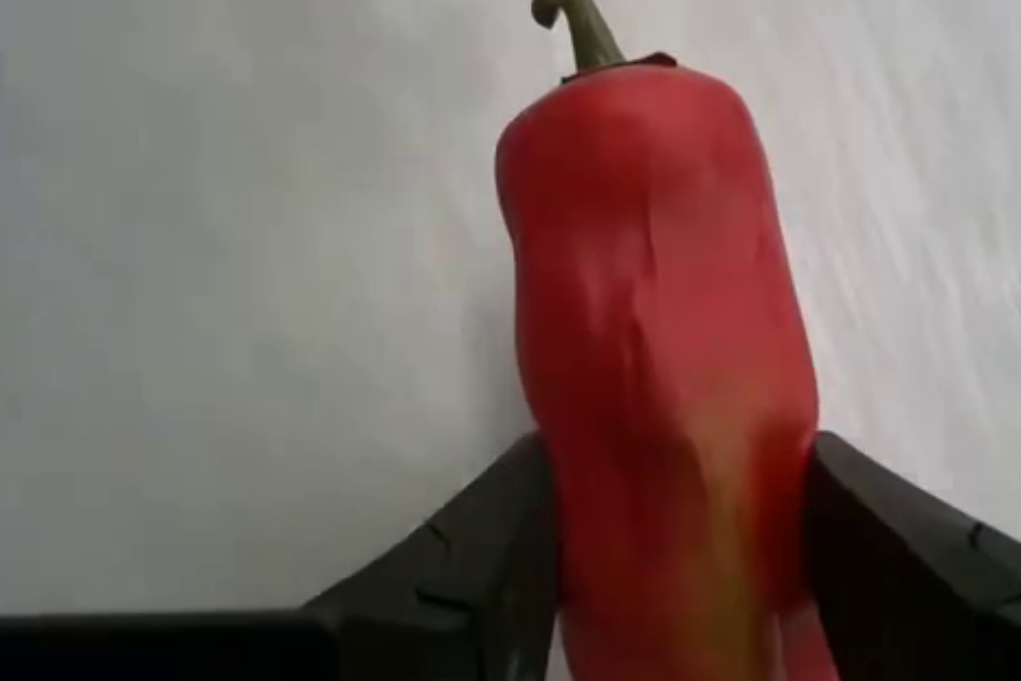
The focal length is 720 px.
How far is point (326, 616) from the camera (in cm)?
3.8
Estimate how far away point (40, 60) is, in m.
0.153
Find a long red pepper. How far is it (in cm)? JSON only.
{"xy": [646, 299], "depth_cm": 8.8}
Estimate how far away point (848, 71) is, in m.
0.174
